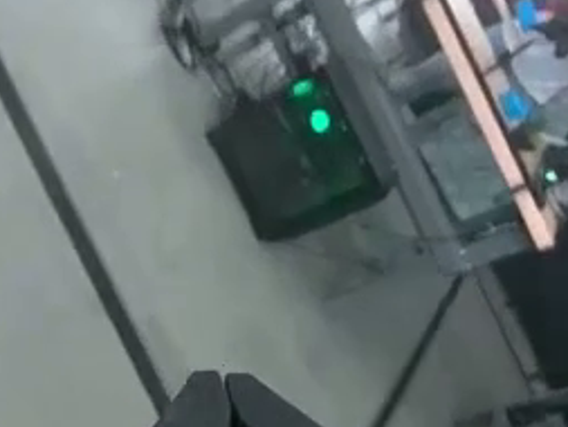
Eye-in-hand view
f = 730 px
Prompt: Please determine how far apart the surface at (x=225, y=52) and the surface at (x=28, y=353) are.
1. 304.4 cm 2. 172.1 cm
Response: 2

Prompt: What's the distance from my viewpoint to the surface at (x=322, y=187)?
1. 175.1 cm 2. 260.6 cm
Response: 2

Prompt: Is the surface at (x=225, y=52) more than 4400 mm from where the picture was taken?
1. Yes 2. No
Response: 2

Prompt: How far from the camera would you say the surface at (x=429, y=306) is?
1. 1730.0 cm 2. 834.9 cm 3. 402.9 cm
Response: 3

